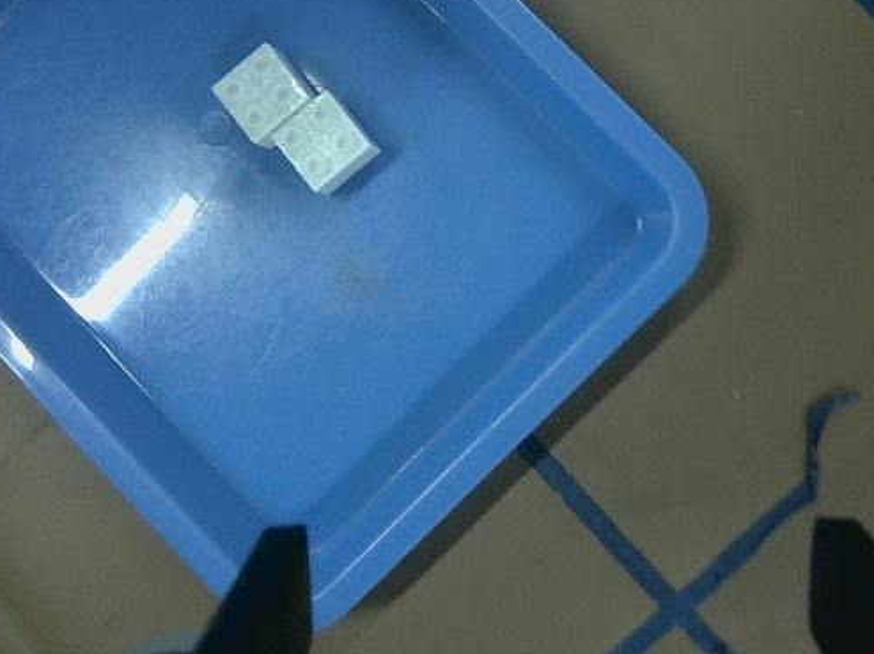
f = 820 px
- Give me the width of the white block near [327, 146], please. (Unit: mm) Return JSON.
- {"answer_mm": 33}
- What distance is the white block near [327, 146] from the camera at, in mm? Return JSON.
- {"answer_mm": 350}
